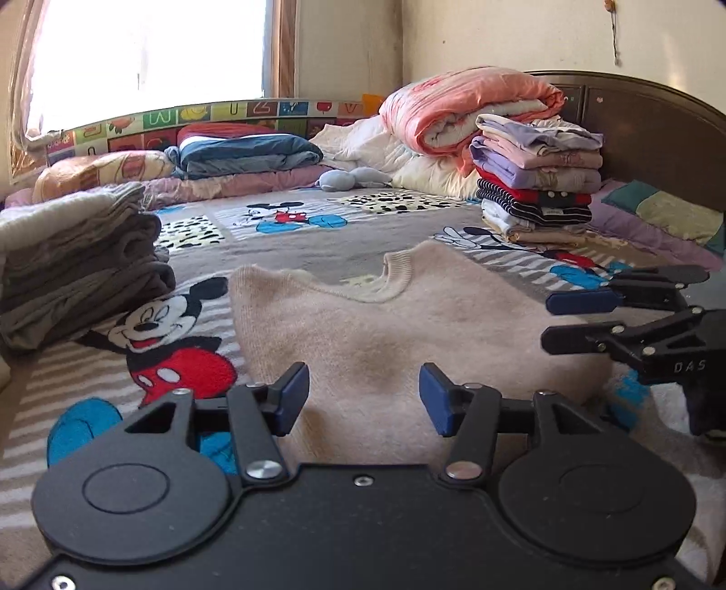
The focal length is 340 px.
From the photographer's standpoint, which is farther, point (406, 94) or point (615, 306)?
point (406, 94)

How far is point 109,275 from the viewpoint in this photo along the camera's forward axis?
1.029 feet

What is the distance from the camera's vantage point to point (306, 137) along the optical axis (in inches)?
65.05

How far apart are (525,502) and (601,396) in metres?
0.235

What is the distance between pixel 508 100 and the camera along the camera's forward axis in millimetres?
906

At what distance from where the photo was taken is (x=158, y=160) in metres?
1.008

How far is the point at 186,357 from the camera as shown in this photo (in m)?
0.256

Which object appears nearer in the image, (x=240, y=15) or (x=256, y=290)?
(x=256, y=290)

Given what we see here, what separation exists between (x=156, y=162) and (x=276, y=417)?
127.9 centimetres

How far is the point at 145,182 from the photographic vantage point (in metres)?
0.953

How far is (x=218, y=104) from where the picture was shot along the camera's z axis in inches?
51.76

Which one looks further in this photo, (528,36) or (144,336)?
(528,36)

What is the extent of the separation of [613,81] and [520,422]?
1410mm

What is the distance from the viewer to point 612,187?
0.801 metres

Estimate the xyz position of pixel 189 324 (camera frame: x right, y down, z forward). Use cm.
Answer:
(-17.5, 3.2, 30.5)

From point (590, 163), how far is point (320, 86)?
5.110 ft

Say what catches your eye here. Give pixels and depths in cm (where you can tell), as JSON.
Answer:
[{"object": "beige knit sweater", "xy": [409, 327], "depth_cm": 22.7}, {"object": "Mickey Mouse bedspread", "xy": [282, 245], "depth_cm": 52.9}, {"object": "headboard", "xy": [658, 136]}]

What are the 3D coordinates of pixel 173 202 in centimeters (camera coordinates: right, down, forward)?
(-63.5, -29.8, 96.9)
